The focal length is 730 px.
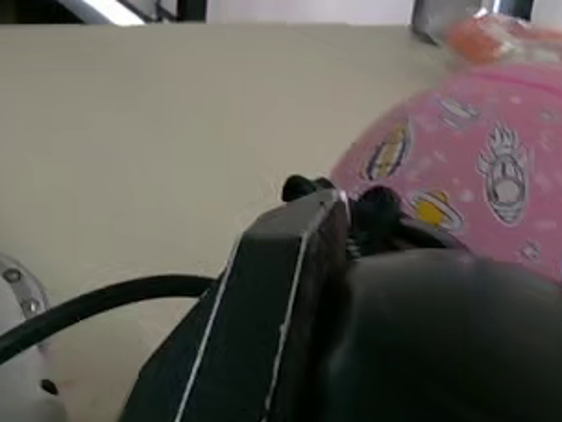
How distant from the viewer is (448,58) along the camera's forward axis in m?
0.858

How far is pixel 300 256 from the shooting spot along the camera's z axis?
7.4 centimetres

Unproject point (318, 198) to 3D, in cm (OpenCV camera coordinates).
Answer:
(0.5, -0.1, 9.1)

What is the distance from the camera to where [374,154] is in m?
0.229

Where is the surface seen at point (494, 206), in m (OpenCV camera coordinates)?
(0.058, -0.001, 0.188)

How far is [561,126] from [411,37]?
76.2 centimetres

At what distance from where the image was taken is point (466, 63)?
29.27 inches

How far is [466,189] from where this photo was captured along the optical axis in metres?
0.194

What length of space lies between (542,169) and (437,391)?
0.141m

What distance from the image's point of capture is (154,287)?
19.9cm

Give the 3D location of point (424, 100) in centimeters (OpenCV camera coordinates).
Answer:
(4.8, -3.7, 23.6)

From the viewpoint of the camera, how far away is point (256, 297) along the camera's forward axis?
0.231 feet

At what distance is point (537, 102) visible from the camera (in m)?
0.207

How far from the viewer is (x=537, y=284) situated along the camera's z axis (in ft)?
0.255

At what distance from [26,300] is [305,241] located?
179 mm

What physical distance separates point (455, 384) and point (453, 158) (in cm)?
14.8
